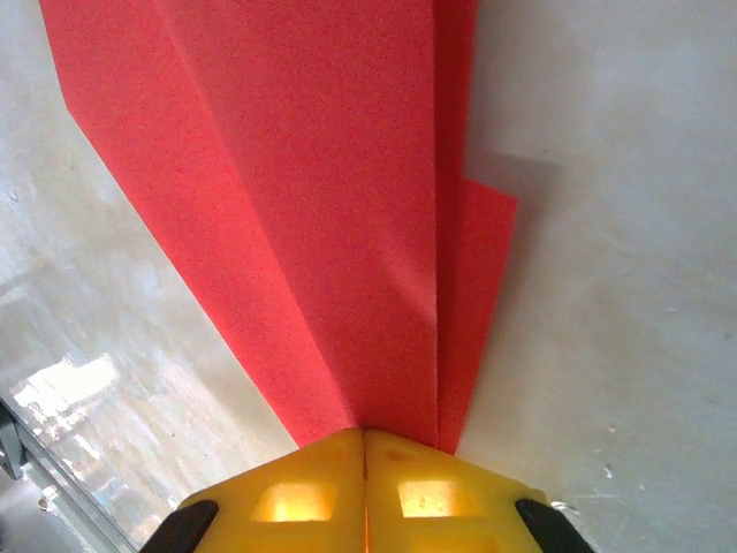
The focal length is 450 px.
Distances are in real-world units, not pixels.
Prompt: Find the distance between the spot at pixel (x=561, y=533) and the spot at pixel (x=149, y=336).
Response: 4.6 inches

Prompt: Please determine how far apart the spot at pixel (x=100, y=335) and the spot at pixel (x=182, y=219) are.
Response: 3.2 inches

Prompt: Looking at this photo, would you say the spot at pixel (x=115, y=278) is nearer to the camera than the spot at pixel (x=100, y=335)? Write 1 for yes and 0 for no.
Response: 1

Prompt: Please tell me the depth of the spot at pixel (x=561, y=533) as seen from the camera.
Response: 2.2 inches

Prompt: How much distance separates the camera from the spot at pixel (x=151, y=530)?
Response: 8.2 inches

